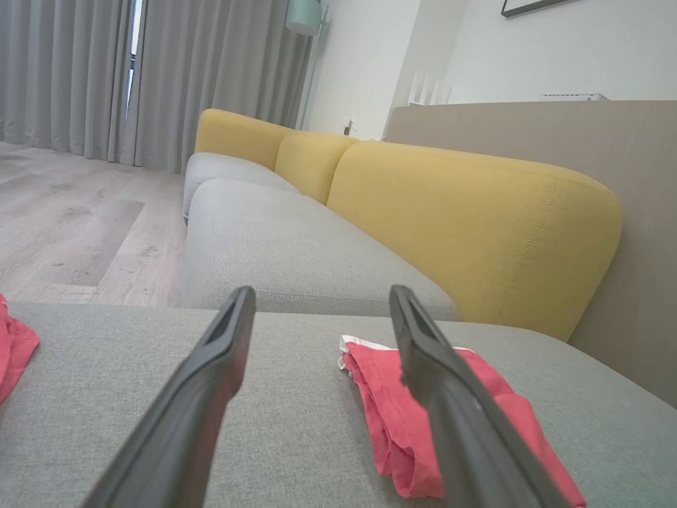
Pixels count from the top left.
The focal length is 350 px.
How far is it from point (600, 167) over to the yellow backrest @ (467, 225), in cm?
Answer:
39.5 cm
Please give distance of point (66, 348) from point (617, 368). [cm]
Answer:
104.6 cm
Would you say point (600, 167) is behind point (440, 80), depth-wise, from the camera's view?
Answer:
No
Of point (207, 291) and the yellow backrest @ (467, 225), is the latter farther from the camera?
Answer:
Yes
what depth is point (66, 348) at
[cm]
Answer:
26.3 cm
